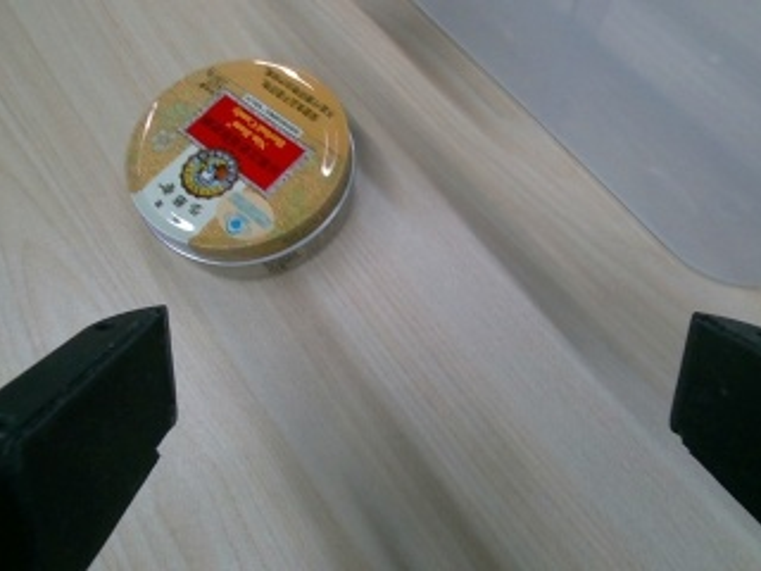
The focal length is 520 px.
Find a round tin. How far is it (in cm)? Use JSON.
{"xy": [239, 158], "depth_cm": 15.8}
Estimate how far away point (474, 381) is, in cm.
15.3
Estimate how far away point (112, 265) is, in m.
0.172
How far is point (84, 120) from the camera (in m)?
0.195
